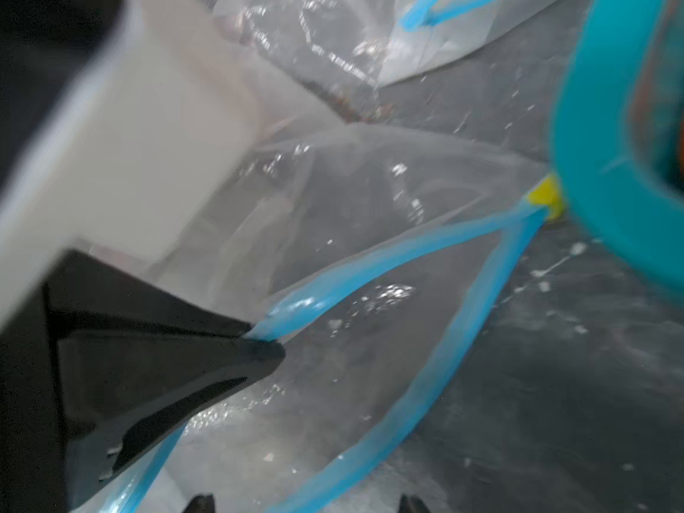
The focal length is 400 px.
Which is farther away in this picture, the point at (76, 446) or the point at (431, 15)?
point at (431, 15)

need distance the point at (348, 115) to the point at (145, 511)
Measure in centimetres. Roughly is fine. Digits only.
25

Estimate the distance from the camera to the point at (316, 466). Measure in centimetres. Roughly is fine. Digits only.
18

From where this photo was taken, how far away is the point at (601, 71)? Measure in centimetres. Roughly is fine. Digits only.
9

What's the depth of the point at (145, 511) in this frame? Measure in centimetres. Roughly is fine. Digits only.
21

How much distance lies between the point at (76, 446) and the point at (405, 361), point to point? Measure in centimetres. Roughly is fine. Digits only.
14

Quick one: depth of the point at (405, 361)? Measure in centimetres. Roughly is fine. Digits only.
19

